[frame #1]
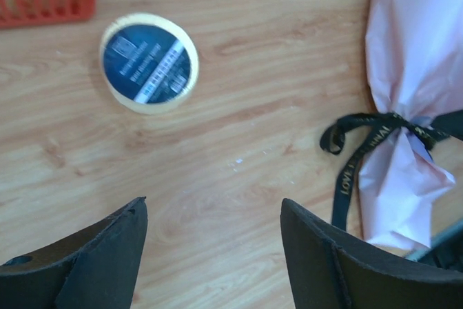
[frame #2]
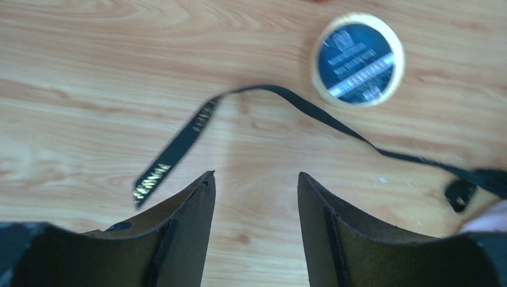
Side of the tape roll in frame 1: left.
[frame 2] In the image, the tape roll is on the right.
